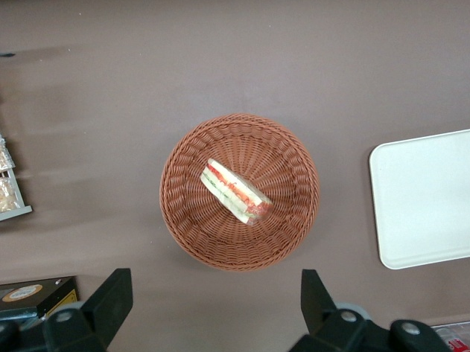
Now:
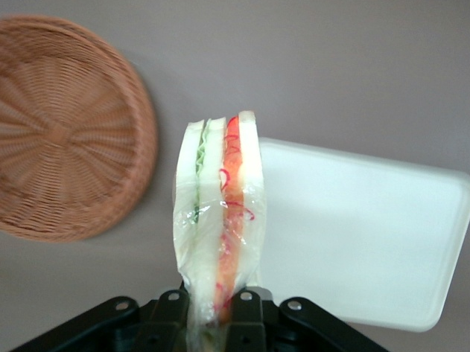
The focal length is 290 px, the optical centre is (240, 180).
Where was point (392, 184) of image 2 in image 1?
out of view
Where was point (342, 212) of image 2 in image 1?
[455, 177]
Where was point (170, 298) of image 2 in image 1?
on the gripper
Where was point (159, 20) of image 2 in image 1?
[282, 88]
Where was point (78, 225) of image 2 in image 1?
[276, 249]
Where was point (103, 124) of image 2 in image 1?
[268, 174]
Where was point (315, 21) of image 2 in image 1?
[392, 48]
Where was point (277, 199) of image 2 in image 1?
[403, 184]
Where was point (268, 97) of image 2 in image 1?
[374, 113]
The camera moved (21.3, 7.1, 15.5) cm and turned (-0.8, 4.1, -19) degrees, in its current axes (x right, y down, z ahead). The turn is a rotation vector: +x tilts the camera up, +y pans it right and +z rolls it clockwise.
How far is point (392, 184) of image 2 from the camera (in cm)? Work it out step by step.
In image 1: out of view, so can't triangulate
Depth ≈ 45.6 cm
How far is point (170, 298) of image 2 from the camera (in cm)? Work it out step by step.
In image 1: it moves with the camera, so can't triangulate
Depth ≈ 11.5 cm
